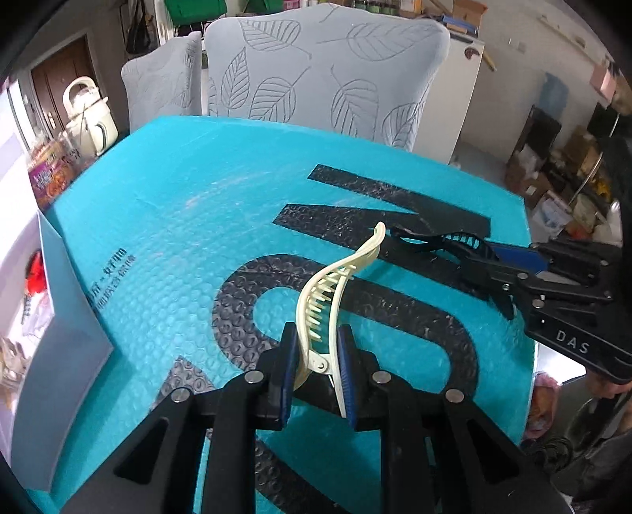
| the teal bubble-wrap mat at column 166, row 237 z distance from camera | 6.8 inches |
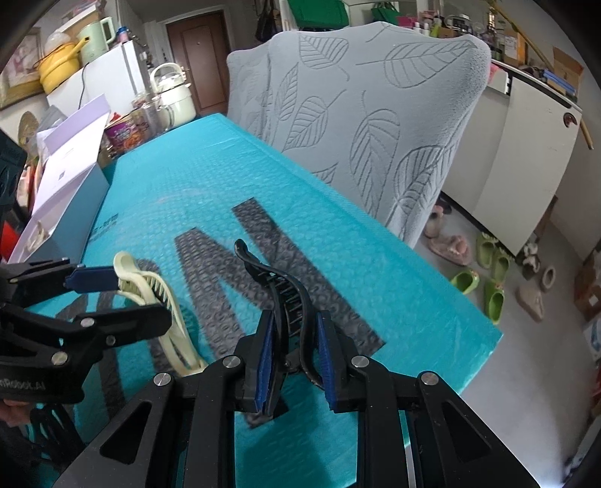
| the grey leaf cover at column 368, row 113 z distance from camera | 10.5 inches |
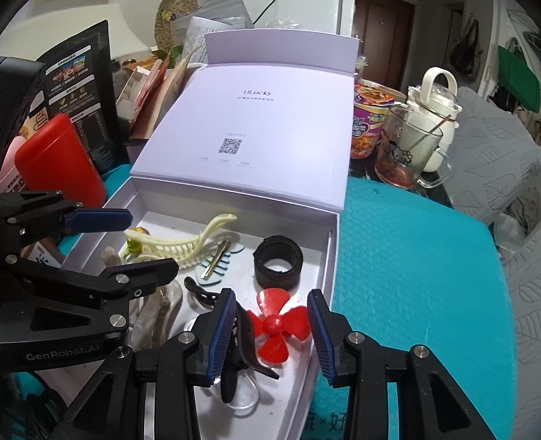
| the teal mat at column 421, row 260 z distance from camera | 7.8 inches |
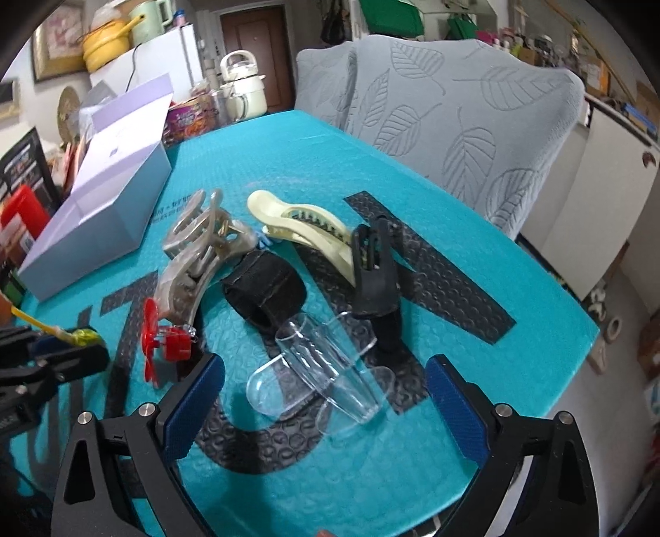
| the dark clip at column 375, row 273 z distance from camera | 4.7 inches |
